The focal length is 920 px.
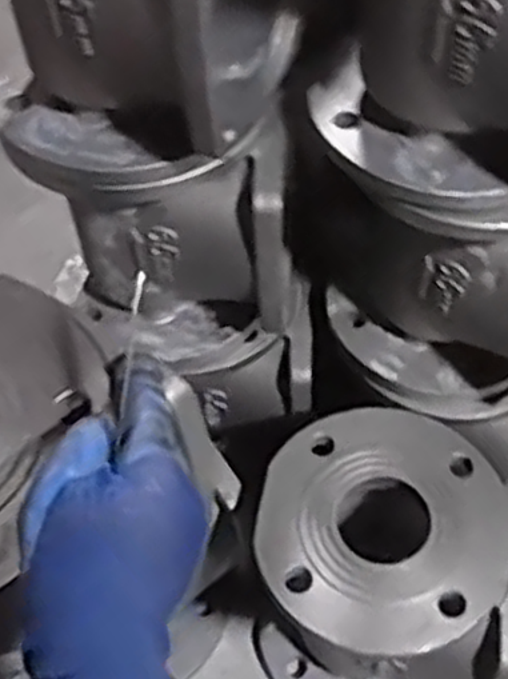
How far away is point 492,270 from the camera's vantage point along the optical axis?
0.576 m

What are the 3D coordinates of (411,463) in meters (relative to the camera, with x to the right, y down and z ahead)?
(0.116, 0.091, 0.673)

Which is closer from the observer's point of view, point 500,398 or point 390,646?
point 390,646

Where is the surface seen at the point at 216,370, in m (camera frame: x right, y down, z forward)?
(-0.028, 0.023, 0.720)

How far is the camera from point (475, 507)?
0.650 m

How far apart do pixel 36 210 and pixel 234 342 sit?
0.477 meters

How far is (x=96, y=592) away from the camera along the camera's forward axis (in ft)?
1.231

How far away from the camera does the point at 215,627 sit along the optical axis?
2.610ft

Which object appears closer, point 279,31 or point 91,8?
point 91,8

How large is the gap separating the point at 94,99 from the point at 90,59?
0.104ft

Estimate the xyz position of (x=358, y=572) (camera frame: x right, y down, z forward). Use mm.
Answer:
(71, 156, 622)

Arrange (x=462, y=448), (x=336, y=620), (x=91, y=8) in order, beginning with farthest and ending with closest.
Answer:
(x=462, y=448)
(x=336, y=620)
(x=91, y=8)

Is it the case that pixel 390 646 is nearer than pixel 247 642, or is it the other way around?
pixel 390 646

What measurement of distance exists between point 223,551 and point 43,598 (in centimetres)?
37.4

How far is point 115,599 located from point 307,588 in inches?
10.62

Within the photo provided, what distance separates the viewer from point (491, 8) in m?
0.444

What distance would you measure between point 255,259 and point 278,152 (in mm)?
75

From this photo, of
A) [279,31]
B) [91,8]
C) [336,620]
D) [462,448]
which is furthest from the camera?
[462,448]

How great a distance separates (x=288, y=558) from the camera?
0.629 m

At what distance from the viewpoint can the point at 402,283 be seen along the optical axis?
0.702 meters

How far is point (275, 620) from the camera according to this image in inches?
31.01

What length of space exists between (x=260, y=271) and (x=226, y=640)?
0.337 meters

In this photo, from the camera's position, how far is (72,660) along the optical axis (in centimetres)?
36.4
